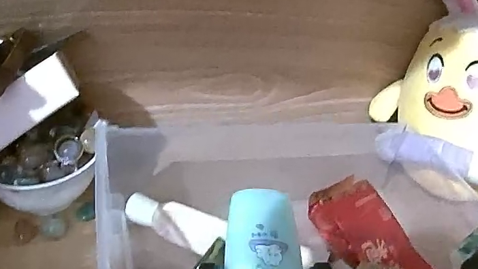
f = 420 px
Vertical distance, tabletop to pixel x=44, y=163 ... 0.060m.
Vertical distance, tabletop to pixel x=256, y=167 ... 0.039m.
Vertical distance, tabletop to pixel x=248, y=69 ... 0.078m.
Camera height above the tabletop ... 0.229m.
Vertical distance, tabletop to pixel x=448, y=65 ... 0.130m.
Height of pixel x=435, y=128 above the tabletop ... 0.077m.
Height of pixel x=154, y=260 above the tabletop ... 0.000m.
